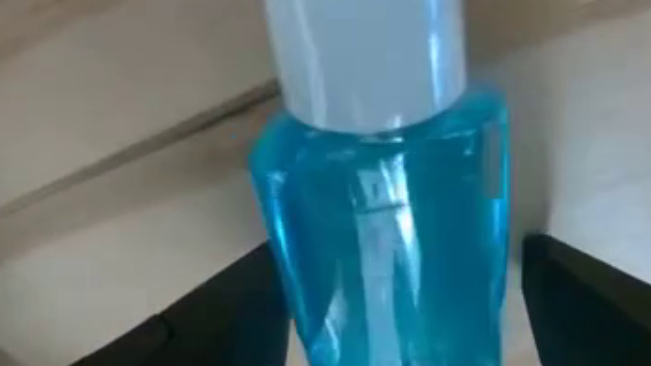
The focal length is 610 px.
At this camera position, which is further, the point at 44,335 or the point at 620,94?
the point at 44,335

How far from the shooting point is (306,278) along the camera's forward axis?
88 millimetres

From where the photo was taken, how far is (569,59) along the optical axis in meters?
0.082

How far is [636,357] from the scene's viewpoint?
7.1cm

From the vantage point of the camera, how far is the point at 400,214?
8.0 centimetres

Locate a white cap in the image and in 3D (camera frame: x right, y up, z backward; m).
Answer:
[366, 25], at (0.005, 0.018, -0.067)

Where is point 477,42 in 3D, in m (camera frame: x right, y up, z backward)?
(0.021, 0.019, -0.082)

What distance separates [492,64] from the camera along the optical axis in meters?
0.084

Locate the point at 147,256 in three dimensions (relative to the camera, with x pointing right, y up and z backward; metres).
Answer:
(-0.032, -0.013, -0.113)

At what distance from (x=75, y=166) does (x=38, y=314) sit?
4.2 centimetres

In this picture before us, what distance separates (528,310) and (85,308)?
0.085m

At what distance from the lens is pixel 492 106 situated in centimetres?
7.9

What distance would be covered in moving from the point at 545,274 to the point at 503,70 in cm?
3.4

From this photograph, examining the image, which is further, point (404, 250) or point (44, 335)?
point (44, 335)

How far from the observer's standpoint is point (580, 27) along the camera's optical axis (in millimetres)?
79

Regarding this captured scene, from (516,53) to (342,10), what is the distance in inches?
1.17

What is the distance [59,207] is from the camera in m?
0.107
